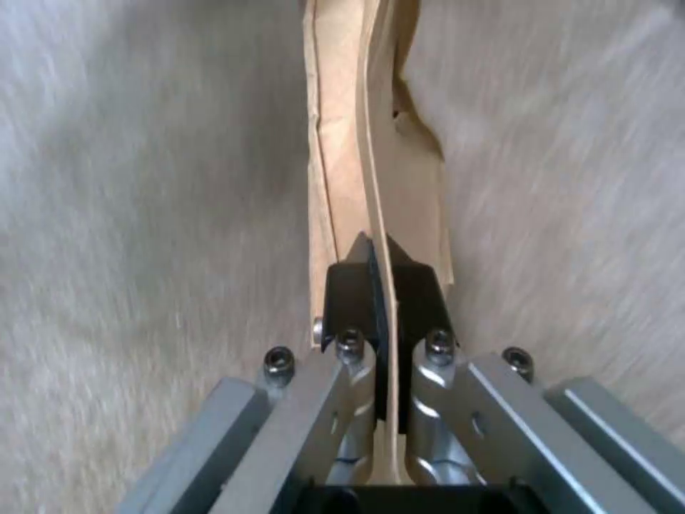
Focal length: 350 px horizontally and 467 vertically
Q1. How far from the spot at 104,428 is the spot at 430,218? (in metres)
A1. 0.224 metres

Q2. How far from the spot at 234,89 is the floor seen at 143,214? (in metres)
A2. 0.115 metres

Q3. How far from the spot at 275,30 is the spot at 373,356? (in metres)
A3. 0.323 metres

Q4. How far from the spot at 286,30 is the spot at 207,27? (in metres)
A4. 0.080 metres

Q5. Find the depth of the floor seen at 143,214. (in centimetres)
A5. 27.2 centimetres

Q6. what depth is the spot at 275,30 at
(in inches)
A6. 13.5 inches

